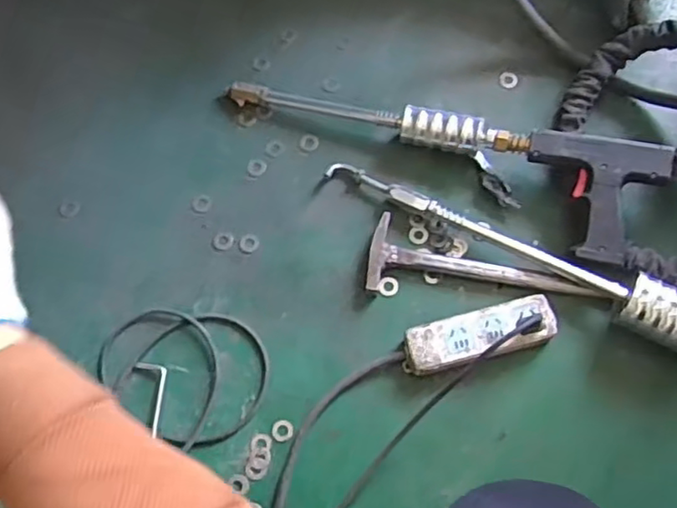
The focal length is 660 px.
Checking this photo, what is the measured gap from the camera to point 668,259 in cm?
74.9

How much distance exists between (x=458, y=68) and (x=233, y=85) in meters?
0.303

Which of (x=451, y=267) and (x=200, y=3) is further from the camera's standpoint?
(x=200, y=3)

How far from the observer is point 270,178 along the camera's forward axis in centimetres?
85.7

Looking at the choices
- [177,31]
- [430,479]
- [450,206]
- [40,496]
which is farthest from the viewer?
[177,31]

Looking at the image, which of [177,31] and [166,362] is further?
[177,31]

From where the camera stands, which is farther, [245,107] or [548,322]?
[245,107]

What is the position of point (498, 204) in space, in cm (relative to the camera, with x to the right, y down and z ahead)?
(20.1, -6.2, 81.7)

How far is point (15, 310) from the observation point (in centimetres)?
41.1

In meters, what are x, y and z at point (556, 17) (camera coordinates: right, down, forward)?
(0.308, -0.333, 0.924)

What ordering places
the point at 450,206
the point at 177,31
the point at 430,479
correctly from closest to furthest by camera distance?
1. the point at 430,479
2. the point at 450,206
3. the point at 177,31

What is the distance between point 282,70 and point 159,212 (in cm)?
25.4

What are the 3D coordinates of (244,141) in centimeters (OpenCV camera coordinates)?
(-12.1, -14.5, 87.5)

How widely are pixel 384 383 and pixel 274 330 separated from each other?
14.6 centimetres

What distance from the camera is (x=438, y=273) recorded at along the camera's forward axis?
789mm

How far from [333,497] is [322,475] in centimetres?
2.7

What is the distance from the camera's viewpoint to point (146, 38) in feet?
2.915

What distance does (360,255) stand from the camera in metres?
0.798

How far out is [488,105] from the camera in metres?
0.873

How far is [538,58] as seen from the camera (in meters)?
0.884

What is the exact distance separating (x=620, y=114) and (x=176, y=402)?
0.668 m

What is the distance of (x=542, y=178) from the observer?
813mm

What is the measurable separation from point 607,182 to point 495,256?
0.155 meters
